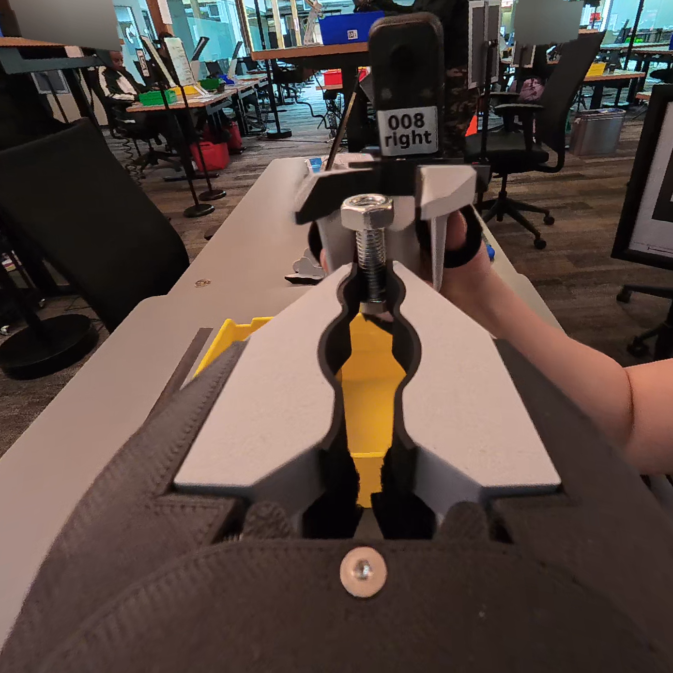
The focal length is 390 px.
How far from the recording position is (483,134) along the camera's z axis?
5.548ft

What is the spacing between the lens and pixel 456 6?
4.952ft

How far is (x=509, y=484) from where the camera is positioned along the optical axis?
0.064 metres

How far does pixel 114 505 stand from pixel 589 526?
0.073m

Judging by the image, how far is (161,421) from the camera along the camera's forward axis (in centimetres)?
8.1

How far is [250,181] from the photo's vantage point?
3.923 metres

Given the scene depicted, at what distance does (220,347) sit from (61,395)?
281 millimetres

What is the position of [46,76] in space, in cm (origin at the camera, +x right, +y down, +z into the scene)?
(-256.7, -234.7, 356.4)

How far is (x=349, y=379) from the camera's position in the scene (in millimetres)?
552

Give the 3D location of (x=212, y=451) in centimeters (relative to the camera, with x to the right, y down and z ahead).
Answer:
(-2.2, 2.0, 7.5)

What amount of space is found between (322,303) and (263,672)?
78 millimetres

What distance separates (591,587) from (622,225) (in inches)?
32.83

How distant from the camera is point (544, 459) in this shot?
67 millimetres

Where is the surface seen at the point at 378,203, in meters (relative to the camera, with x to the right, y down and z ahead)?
(0.014, -0.044, 0.124)

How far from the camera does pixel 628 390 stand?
362mm

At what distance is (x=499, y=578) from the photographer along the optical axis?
1.99 inches

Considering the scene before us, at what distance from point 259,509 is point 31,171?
1.026m

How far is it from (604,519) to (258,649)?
5.1cm
